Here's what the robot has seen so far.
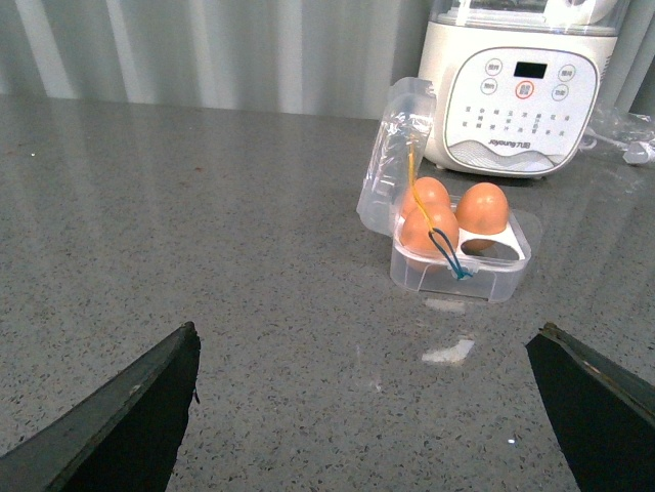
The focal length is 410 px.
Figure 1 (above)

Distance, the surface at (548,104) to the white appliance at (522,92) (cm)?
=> The actual distance between the surface at (548,104) and the white appliance at (522,92) is close to 3.3 centimeters.
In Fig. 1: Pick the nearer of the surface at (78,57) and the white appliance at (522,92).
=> For the surface at (78,57) versus the white appliance at (522,92), closer to the camera is the white appliance at (522,92).
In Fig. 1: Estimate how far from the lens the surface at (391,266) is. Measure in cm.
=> The z-distance from the camera to the surface at (391,266) is 32.8 centimeters.
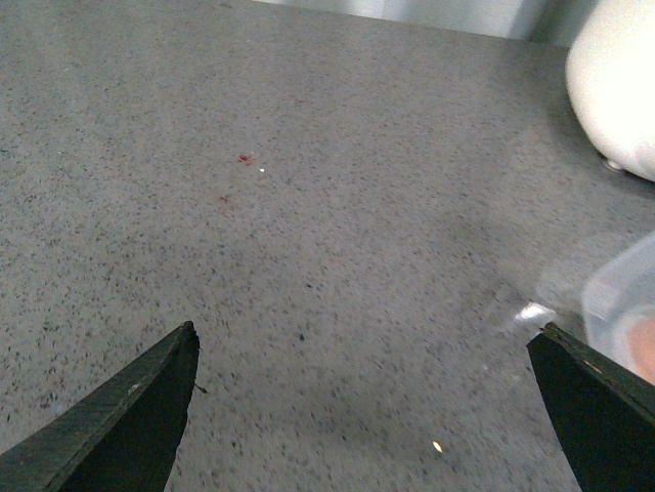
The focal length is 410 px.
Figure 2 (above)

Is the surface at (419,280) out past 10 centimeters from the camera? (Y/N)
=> Y
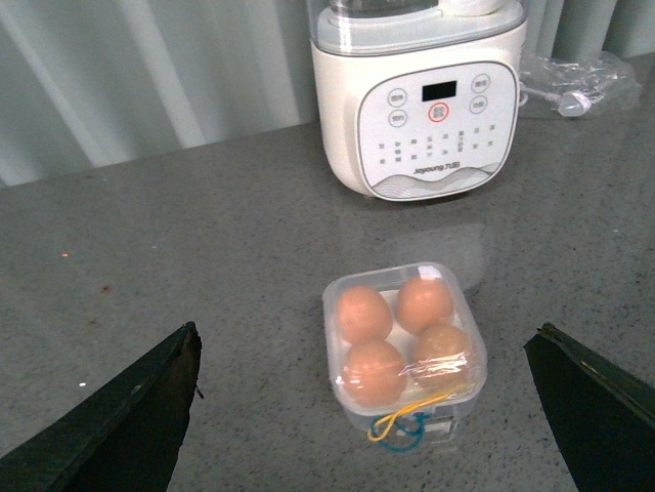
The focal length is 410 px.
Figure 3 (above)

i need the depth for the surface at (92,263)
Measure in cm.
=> Measured from the camera, the surface at (92,263) is 47.6 centimeters away.
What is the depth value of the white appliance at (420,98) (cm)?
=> Looking through the camera, the white appliance at (420,98) is about 36.9 centimeters away.
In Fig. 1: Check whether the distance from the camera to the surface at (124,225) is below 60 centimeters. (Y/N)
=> Y
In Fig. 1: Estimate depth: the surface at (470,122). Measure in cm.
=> The surface at (470,122) is at a depth of 46.7 centimeters.
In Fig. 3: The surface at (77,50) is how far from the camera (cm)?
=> The surface at (77,50) has a depth from the camera of 55.2 centimeters.
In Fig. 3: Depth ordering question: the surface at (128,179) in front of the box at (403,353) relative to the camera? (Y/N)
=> N
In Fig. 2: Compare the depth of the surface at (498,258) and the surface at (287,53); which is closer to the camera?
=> Between the surface at (498,258) and the surface at (287,53), the one closer to the camera is the surface at (498,258).
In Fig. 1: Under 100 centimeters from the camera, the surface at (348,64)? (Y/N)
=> Y
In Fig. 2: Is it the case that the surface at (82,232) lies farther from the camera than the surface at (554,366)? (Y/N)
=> Y
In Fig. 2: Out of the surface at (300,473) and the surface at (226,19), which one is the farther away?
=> Of the pair the surface at (300,473) and the surface at (226,19), the one farther out is the surface at (226,19).
